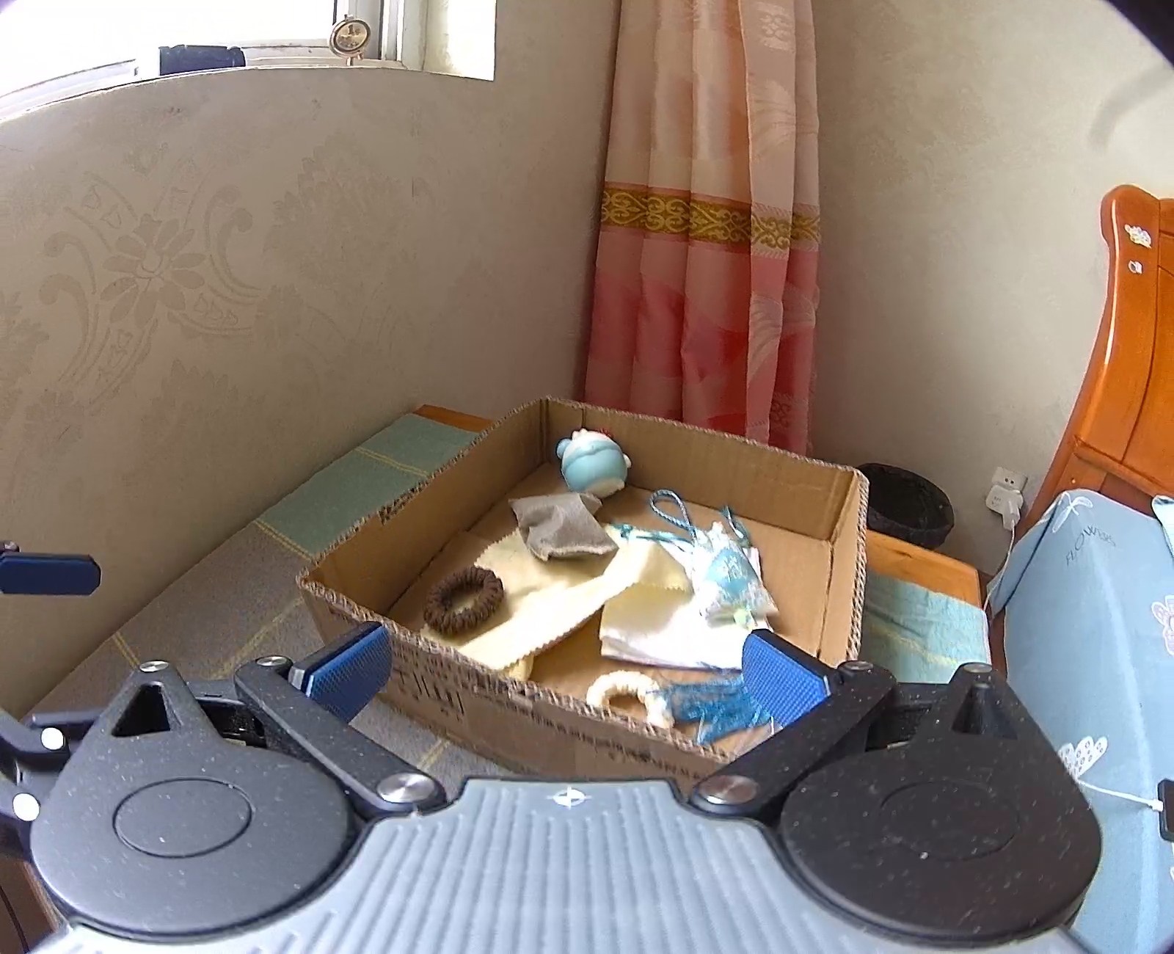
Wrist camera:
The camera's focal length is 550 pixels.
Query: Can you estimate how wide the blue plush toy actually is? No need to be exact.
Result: To grasp the blue plush toy, the gripper must open about 0.05 m.
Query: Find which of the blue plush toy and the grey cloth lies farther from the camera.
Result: Between the blue plush toy and the grey cloth, the one lying at greater depth is the blue plush toy.
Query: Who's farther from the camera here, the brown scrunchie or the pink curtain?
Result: Of the brown scrunchie and the pink curtain, the one sitting further away is the pink curtain.
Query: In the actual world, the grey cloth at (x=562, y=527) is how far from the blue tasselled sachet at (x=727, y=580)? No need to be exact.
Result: The real-world distance between the grey cloth and the blue tasselled sachet is approximately 0.10 m.
